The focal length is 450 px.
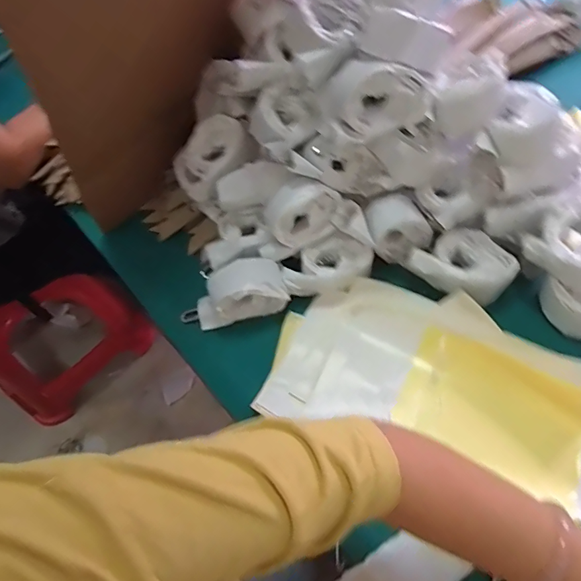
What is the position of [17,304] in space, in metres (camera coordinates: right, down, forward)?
(-0.638, 0.032, 1.060)

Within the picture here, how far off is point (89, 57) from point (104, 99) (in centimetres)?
6.6

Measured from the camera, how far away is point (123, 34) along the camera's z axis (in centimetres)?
46.1

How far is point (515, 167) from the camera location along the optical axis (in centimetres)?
50.5

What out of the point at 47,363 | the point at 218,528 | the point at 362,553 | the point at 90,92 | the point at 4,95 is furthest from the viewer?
the point at 47,363

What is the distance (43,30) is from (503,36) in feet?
2.494

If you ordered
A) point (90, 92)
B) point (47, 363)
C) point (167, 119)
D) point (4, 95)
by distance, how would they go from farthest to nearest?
point (47, 363), point (4, 95), point (167, 119), point (90, 92)

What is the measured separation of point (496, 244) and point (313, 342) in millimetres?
260

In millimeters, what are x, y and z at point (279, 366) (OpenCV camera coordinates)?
(-13, 90, 541)

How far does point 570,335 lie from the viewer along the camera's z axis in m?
0.540

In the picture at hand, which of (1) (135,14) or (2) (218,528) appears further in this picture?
(1) (135,14)

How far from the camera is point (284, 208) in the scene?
1.798 ft

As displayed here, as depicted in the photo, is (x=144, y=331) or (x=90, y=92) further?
(x=144, y=331)

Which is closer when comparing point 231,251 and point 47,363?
point 231,251

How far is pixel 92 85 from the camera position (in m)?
0.485

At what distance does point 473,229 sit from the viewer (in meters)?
0.573

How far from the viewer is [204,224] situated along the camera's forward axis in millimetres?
669

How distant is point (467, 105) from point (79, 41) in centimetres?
39.7

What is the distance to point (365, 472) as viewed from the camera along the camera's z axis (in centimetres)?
25.6

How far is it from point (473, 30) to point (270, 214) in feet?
1.916

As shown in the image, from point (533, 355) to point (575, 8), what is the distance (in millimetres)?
839

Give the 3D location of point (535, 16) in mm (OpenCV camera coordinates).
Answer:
(443, -495, 820)

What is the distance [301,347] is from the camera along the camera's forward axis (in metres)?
0.550
